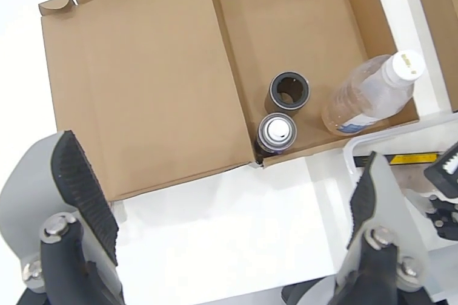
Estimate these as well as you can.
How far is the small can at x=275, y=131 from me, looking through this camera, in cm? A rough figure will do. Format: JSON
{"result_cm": 33}
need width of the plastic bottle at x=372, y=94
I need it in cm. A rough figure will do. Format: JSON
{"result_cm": 6}
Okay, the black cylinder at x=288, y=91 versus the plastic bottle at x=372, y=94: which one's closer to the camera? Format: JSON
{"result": "plastic bottle"}
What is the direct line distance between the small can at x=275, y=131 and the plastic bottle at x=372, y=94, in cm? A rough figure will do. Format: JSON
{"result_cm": 11}
